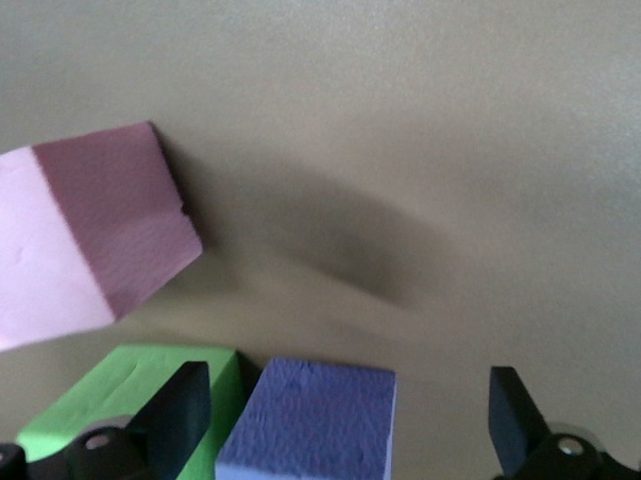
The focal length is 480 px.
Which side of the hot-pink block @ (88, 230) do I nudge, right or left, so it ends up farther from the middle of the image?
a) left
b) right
b)
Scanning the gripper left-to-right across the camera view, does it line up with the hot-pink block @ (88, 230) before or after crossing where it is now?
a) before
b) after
a)
